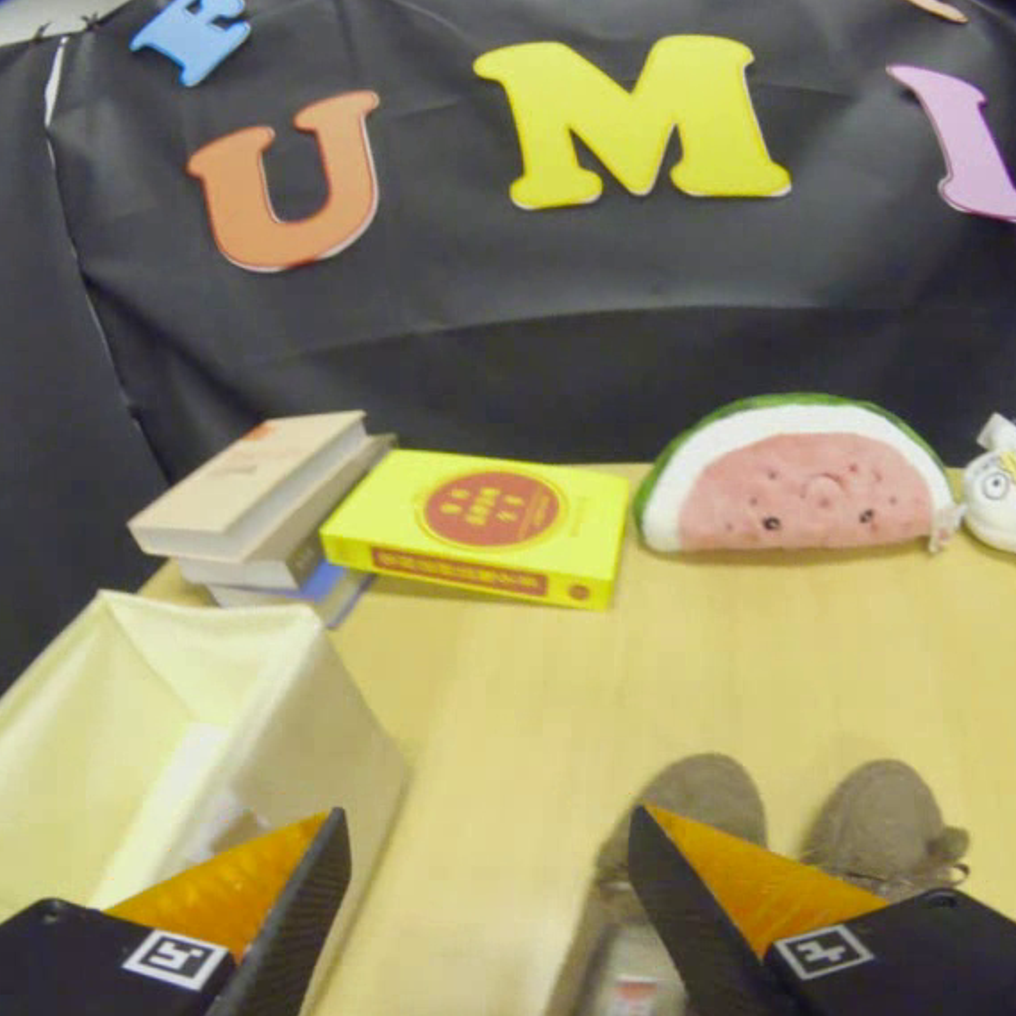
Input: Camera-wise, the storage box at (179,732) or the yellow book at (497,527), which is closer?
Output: the storage box
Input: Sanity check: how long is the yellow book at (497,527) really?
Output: approx. 26.8 cm
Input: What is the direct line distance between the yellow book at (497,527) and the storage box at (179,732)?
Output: approx. 33.7 cm
